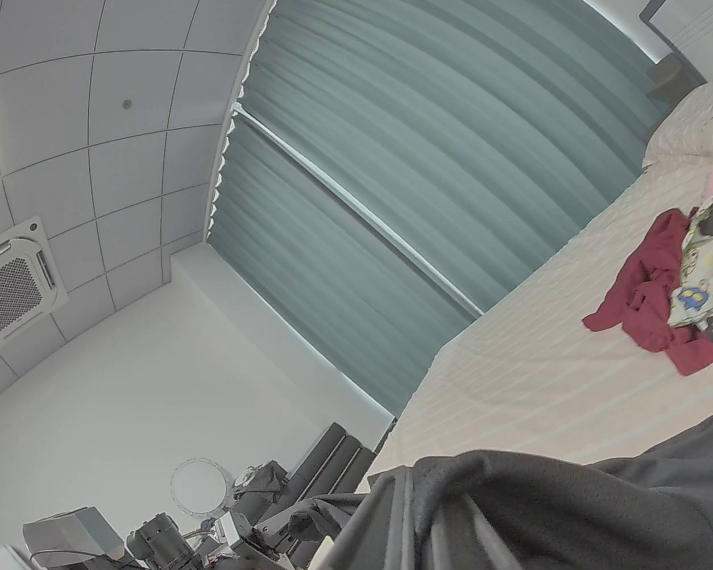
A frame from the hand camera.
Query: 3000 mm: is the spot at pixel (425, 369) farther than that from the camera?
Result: nope
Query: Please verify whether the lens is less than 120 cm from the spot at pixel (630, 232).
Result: yep
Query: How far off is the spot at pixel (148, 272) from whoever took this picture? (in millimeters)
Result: 2871 mm
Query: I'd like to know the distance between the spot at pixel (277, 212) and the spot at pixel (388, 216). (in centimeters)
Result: 107 cm
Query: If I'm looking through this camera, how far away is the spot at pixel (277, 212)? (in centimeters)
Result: 254 cm
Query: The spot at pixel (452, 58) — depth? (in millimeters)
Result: 1365 mm
